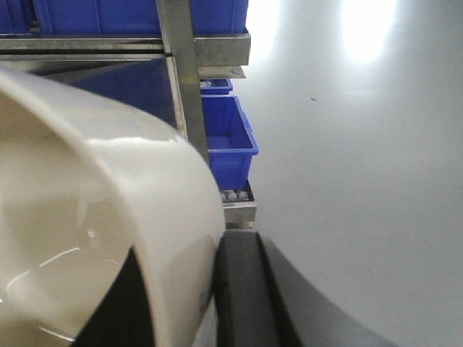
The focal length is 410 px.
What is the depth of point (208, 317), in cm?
10.5
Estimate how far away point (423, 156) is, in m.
1.775
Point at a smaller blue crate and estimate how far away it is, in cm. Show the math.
Position in the image: (226, 141)
Opposite edges: (226, 96), (238, 188)
Size in pixels = √((238 − 226)² + (188 − 96)²) = 93 px
Real size ≈ 34.4 cm
Depth = focal length × real size ÷ size in pixels = 410 × 34.4 ÷ 93 = 151.7 cm
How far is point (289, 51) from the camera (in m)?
2.616
